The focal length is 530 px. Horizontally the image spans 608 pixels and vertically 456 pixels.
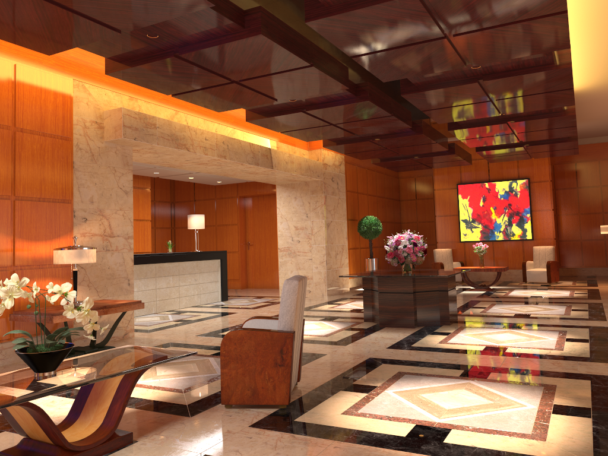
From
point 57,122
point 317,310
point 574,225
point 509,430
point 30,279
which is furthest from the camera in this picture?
point 574,225

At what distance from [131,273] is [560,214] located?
13.6 m

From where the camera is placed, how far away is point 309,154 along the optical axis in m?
12.7

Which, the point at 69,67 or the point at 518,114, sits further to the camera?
the point at 518,114

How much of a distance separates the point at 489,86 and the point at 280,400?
206 inches

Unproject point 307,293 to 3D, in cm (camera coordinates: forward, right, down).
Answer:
(1255, 9, 207)

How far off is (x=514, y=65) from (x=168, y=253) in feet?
23.2

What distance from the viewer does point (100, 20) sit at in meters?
4.70

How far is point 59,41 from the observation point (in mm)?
5145

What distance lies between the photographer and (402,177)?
61.6 ft

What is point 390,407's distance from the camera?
154 inches

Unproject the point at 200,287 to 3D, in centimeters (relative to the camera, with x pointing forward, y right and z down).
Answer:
(1131, -223, 173)

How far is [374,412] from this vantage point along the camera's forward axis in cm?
378

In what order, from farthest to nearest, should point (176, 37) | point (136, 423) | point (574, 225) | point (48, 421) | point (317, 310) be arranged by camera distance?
point (574, 225) > point (317, 310) > point (176, 37) > point (136, 423) > point (48, 421)

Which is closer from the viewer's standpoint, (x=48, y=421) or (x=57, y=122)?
(x=48, y=421)

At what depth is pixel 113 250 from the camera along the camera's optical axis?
7.28 metres

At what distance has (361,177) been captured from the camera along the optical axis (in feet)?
51.1

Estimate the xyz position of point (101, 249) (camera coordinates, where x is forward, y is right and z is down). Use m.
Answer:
(7.11, -2.73, 0.58)

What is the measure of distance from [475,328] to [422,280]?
961 millimetres

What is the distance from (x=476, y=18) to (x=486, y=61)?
1307 mm

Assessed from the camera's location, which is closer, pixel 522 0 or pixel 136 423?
pixel 136 423

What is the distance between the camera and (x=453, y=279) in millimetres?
7882

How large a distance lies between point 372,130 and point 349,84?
7.38ft
